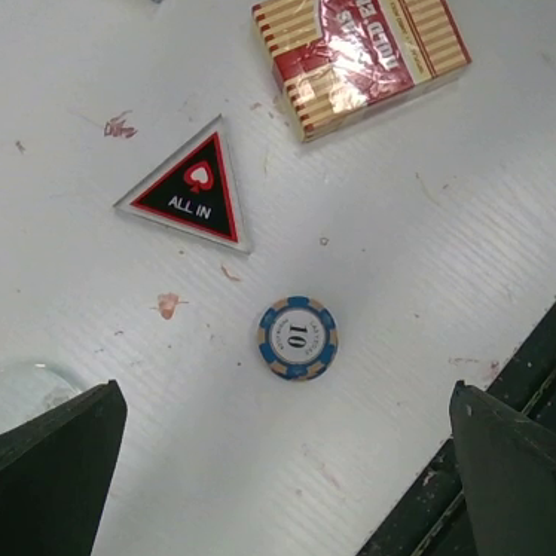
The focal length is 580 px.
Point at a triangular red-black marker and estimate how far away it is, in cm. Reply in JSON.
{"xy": [186, 194], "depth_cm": 28.7}
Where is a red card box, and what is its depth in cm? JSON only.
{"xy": [361, 49], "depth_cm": 27.9}
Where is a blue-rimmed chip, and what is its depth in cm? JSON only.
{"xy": [296, 338], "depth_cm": 29.7}
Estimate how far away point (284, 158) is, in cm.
29.7
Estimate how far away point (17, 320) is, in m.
0.287
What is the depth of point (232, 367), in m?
0.297
